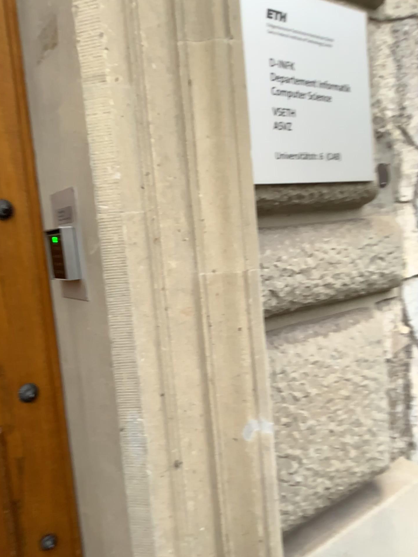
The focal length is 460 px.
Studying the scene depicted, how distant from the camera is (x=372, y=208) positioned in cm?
127

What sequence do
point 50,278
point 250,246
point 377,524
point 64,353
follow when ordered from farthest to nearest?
point 377,524
point 64,353
point 50,278
point 250,246

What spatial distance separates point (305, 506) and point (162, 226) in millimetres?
734

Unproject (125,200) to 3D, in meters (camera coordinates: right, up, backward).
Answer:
(-0.14, 0.13, -0.77)

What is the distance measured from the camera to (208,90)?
0.80 metres

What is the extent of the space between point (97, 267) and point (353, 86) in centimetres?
76

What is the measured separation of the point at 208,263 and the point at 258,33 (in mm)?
492

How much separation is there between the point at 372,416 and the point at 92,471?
2.34 feet

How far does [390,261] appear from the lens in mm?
1237

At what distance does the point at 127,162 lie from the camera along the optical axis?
2.52ft

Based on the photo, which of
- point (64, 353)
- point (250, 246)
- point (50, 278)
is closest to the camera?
point (250, 246)

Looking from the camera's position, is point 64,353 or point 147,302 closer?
point 147,302

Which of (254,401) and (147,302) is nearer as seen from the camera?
(147,302)

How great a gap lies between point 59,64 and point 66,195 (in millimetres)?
233

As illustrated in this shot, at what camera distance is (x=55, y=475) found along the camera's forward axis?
1087 millimetres

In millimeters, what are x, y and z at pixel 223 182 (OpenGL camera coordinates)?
(27, 171, -821)

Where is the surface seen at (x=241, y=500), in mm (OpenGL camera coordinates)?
(62, -423, -889)

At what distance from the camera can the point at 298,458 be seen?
3.47ft

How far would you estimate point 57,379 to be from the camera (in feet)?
3.47

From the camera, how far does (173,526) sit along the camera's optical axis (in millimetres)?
851

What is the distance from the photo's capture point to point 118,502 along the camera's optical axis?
0.85 m

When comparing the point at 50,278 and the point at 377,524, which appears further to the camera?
the point at 377,524

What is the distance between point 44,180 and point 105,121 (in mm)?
267
